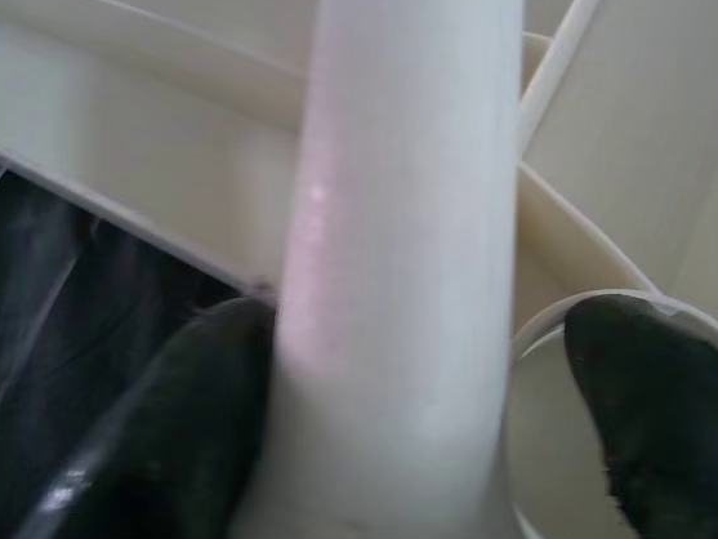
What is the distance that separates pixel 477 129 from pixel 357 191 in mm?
23

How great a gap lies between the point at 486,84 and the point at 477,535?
6.8 cm

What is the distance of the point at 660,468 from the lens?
6.2 cm

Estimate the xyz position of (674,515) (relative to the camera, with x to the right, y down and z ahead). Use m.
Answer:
(0.037, 0.029, 0.060)

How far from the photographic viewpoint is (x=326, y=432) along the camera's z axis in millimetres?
71

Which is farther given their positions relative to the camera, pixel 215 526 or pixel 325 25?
pixel 325 25

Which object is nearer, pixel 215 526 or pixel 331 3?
pixel 215 526

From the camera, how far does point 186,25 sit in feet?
0.55

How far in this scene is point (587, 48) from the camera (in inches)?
5.09

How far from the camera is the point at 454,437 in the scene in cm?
7.0

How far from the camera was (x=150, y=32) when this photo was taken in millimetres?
169

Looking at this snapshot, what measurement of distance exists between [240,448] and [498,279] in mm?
44

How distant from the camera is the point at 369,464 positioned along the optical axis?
7.0cm

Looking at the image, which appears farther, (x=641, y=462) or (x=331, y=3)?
(x=331, y=3)

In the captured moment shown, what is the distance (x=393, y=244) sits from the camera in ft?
0.25

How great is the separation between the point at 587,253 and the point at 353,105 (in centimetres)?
5.6

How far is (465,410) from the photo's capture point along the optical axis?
71 millimetres

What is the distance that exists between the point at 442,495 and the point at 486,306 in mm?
27

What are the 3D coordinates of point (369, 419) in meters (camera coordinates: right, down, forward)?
(0.001, 0.020, 0.071)

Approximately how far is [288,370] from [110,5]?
15.9 cm

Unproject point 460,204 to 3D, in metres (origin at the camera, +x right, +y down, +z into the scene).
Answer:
(0.016, -0.010, 0.080)
